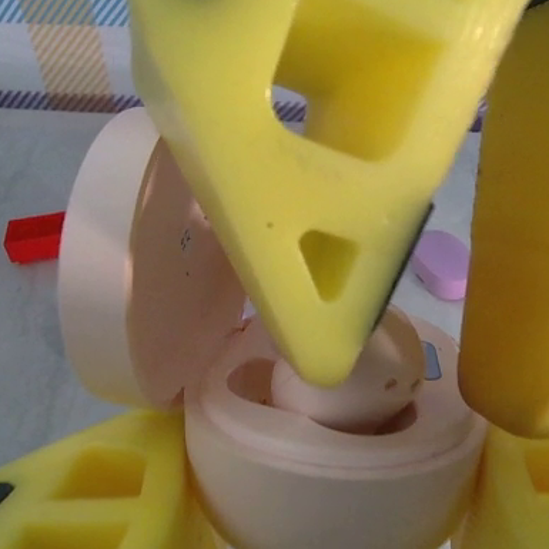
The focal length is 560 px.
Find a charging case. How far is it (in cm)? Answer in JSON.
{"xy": [313, 474], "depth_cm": 5.4}
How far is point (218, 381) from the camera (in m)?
0.069
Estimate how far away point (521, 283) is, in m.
0.065
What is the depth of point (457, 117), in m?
0.041
